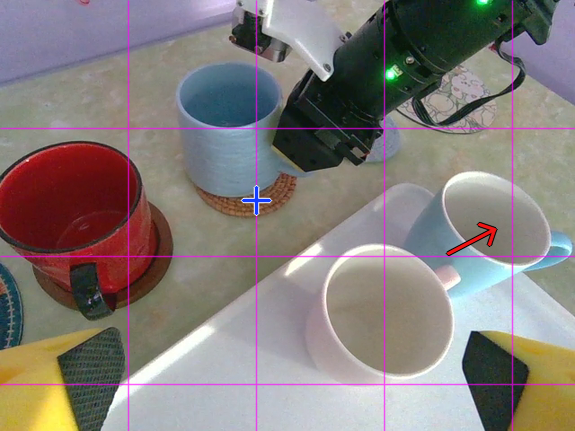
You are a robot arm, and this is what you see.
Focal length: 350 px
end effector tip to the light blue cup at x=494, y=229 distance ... 26.3 centimetres.
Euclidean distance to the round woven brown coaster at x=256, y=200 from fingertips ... 26.3 centimetres.
